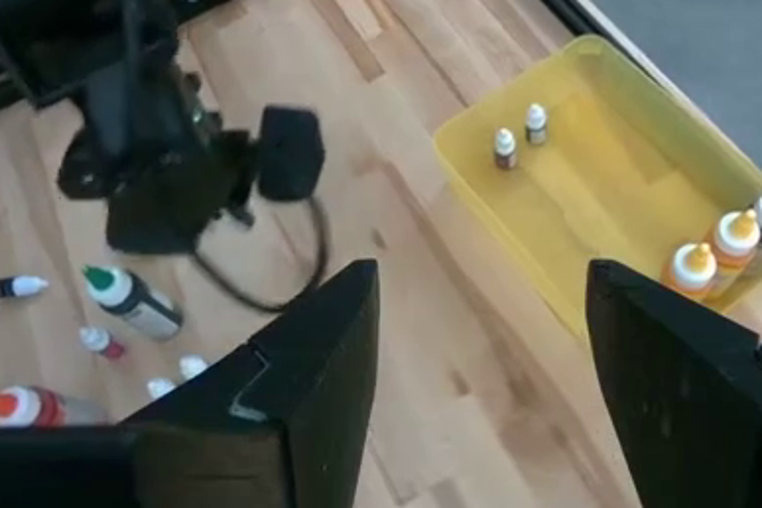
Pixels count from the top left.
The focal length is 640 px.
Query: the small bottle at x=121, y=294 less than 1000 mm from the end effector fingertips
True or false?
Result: True.
